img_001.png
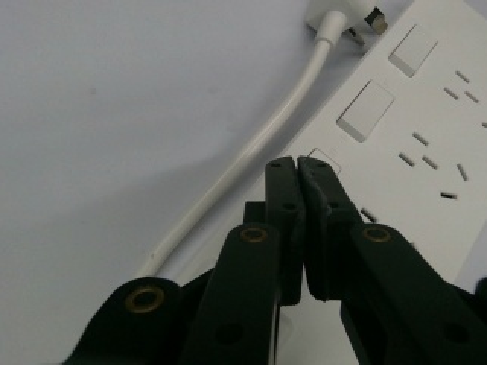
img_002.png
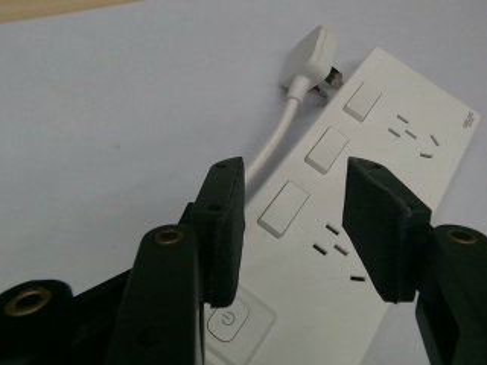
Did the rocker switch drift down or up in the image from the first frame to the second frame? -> Down
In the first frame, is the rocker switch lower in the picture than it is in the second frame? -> No
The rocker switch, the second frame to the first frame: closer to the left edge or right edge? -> Right edge
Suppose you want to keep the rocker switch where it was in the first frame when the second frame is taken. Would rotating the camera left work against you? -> No
